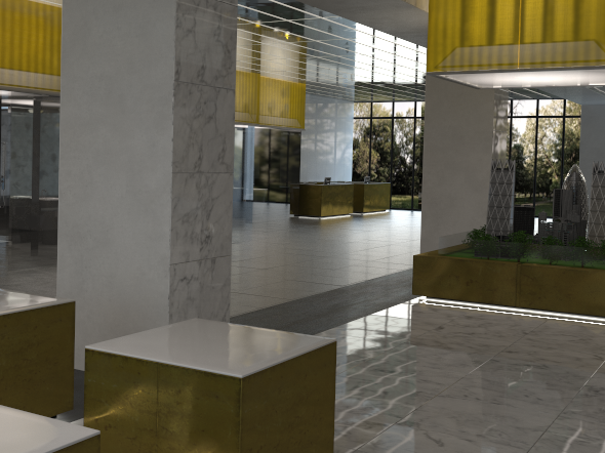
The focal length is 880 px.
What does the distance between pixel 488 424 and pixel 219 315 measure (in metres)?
3.19

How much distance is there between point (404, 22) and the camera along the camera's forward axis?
18137mm

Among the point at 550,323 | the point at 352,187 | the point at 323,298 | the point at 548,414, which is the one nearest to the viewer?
the point at 548,414

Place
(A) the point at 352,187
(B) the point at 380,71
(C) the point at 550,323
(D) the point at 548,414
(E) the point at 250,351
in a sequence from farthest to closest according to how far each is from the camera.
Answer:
(A) the point at 352,187
(B) the point at 380,71
(C) the point at 550,323
(D) the point at 548,414
(E) the point at 250,351

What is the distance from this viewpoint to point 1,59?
17260 millimetres

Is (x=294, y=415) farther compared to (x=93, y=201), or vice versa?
(x=93, y=201)

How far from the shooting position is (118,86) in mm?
9642

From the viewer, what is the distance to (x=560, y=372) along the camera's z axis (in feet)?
38.5

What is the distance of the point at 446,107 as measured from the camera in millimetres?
22243

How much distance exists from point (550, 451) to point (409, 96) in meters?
38.5

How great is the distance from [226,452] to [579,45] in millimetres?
11628

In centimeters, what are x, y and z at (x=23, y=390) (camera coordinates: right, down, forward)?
(-247, 147, 752)

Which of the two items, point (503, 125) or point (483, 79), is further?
point (503, 125)

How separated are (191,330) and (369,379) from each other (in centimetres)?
412

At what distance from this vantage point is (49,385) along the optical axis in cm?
784

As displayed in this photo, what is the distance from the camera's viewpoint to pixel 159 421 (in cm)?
593

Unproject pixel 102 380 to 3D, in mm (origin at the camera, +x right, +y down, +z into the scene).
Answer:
(-1421, 1101, 6120)

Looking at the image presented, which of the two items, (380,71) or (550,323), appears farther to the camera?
(380,71)

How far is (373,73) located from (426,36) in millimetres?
13831

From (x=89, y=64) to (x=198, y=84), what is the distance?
130cm

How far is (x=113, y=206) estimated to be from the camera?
32.0 feet

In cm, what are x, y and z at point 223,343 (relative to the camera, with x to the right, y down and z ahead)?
(-60, 87, 656)

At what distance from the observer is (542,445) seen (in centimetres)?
865
